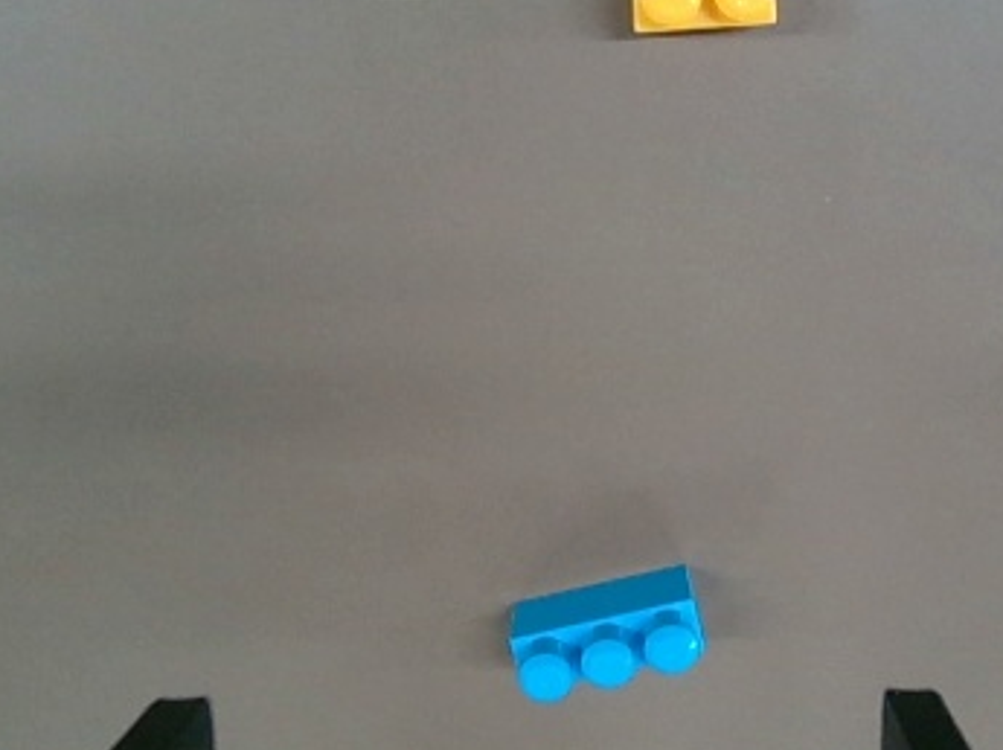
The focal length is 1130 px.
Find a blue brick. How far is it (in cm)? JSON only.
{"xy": [606, 635], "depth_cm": 56.1}
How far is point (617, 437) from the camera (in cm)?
57.9
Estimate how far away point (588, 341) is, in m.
0.57
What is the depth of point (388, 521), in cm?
58.4
